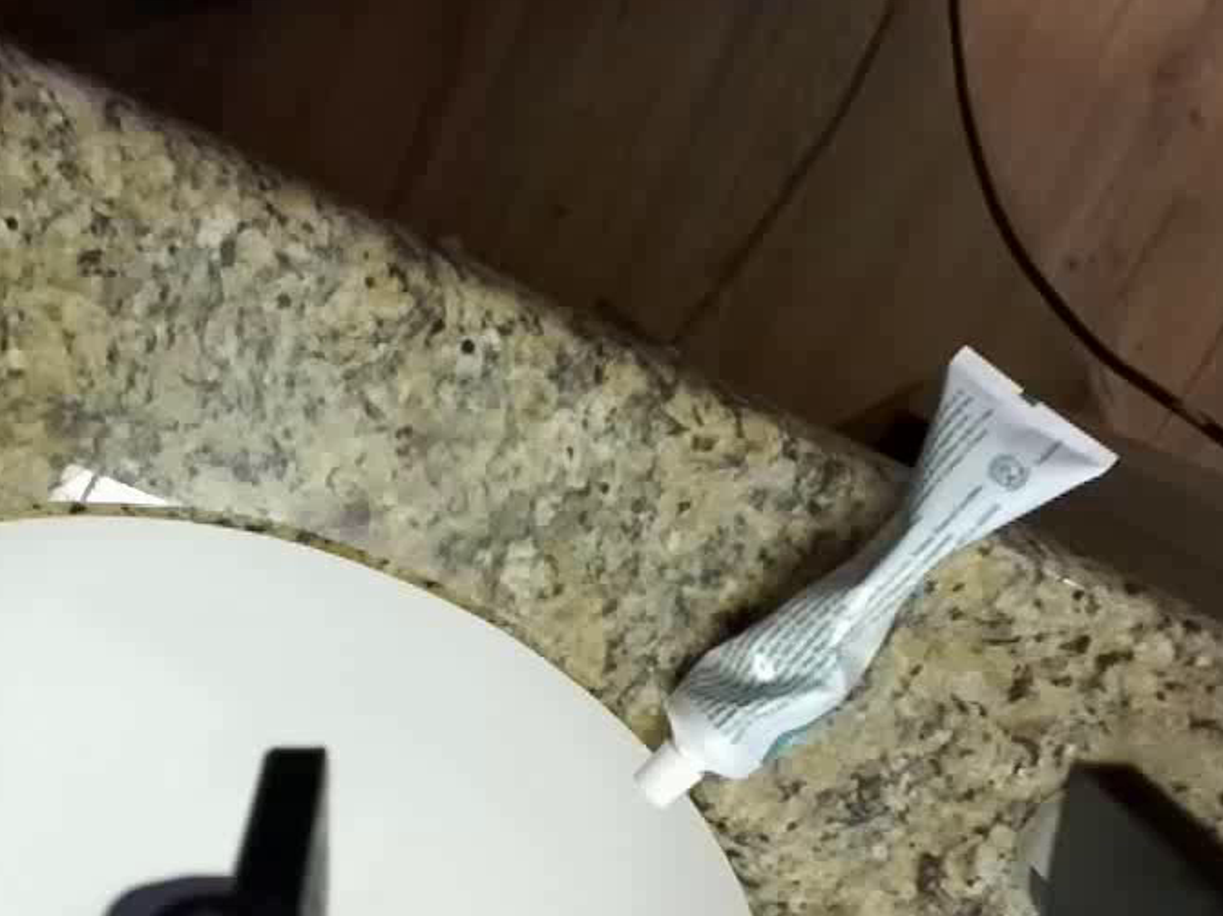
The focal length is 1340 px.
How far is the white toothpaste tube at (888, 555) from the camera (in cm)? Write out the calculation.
True size: about 16.9 cm
Edge pixels: (646, 797), (1040, 404)
Size in pixels = sqrt((1040 - 646)^2 + (797 - 404)^2) = 556 px
Depth = focal length * true size / size in pixels = 1340 * 16.9 / 556 = 40.7 cm
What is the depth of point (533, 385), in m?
0.408
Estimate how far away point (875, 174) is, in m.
1.157
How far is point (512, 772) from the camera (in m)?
0.453
